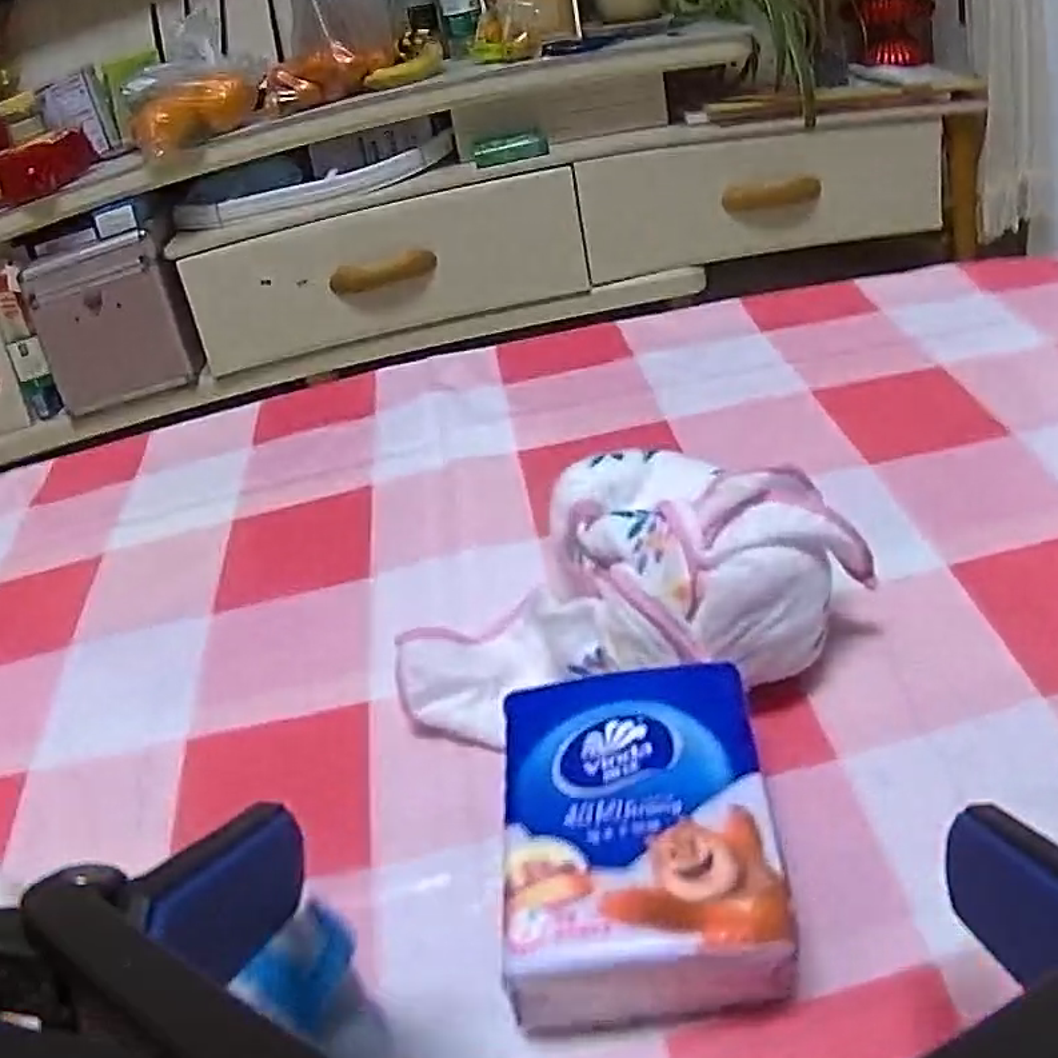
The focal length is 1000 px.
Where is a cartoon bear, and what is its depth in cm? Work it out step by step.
Position in the image: (725, 886)
Opposite edges: (598, 900), (775, 870)
Apparent span = √((775 - 598)² + (900 - 870)²) = 180 px
Real span ≈ 2.9 cm
Distance = focal length · real span / apparent span = 1000 · 2.9 / 180 = 16.1 cm
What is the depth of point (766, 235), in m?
1.24
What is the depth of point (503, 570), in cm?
27.6
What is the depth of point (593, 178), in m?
1.15
